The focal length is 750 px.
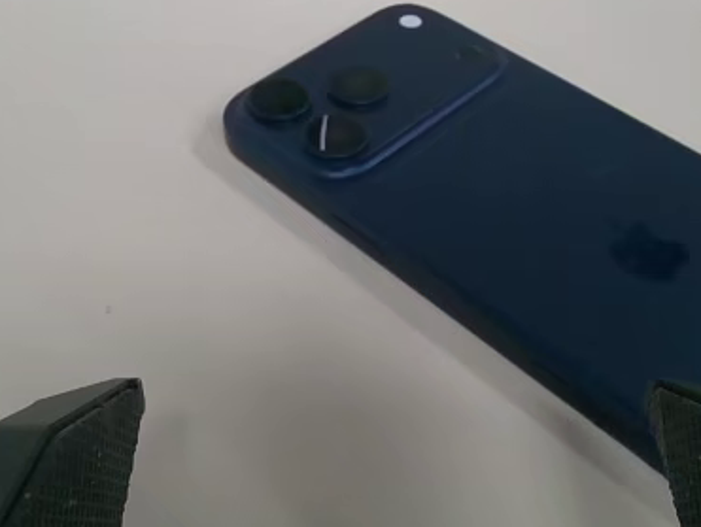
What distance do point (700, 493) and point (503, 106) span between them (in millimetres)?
112

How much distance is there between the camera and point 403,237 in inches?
5.97

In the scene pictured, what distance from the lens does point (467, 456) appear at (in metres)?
0.13

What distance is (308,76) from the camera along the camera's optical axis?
18.7 centimetres

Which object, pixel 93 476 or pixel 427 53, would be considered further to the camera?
pixel 427 53

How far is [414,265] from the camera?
0.486ft

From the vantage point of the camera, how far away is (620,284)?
5.75 inches

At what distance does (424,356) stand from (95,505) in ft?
0.26

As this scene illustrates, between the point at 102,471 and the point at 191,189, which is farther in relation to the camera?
the point at 191,189

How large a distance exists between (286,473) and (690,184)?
0.357ft

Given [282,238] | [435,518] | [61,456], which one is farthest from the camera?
[282,238]

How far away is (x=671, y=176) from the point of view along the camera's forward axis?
0.553ft

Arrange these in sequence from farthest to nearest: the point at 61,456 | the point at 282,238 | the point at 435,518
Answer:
the point at 282,238, the point at 435,518, the point at 61,456

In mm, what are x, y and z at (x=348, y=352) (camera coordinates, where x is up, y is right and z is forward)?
(-18, 0, 148)

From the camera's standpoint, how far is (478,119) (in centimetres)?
17.7

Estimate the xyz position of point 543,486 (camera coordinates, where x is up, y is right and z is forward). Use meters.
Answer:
(-0.039, 0.034, 0.128)

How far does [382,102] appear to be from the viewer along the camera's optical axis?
0.18 metres

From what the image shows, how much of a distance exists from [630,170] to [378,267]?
60 millimetres

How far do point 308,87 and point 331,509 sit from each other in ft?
0.34

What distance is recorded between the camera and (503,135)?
0.571ft

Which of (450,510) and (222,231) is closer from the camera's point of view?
(450,510)

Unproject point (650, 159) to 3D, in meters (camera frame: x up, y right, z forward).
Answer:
(0.023, 0.067, 0.172)

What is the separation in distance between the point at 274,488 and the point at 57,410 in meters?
0.05
